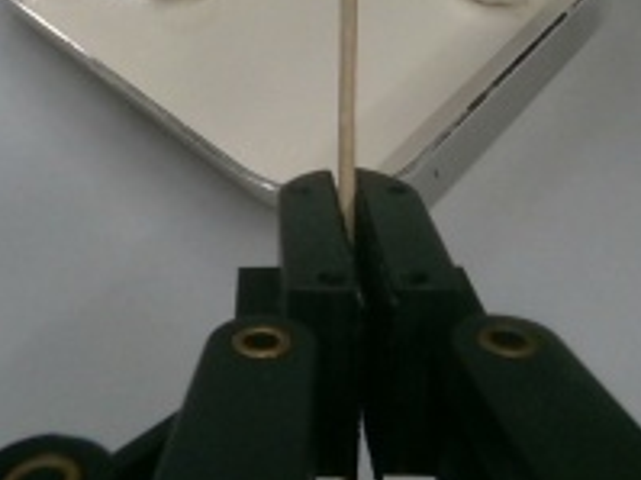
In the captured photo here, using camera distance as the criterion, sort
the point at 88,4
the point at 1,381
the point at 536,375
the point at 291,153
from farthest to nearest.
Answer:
1. the point at 88,4
2. the point at 291,153
3. the point at 1,381
4. the point at 536,375

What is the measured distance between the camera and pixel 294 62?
201 mm

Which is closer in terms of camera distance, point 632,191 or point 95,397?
point 95,397

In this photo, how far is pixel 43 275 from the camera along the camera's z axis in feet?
0.52

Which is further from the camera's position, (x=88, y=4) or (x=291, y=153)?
(x=88, y=4)

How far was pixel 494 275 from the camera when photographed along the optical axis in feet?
0.56

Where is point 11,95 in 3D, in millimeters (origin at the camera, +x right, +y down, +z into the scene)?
(-87, -40, 187)

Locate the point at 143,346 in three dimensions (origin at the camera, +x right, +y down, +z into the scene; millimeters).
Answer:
(-39, 23, 152)

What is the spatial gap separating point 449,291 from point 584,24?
0.18 meters

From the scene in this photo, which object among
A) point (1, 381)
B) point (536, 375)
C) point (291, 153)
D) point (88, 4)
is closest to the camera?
point (536, 375)

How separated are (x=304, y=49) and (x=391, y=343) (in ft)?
0.48

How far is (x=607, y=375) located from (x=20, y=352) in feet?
0.42

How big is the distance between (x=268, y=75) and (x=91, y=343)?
0.296 ft

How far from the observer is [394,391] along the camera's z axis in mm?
74

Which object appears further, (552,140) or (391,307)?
(552,140)

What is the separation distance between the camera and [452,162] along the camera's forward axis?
18.8cm

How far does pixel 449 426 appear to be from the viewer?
2.73 inches

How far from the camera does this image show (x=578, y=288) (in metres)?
0.17

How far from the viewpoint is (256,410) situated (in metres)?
0.06

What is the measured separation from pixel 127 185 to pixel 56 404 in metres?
0.06

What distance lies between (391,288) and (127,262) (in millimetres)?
104

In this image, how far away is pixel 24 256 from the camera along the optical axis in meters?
0.16

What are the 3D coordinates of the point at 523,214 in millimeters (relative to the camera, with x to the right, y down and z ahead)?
(51, -7, 182)
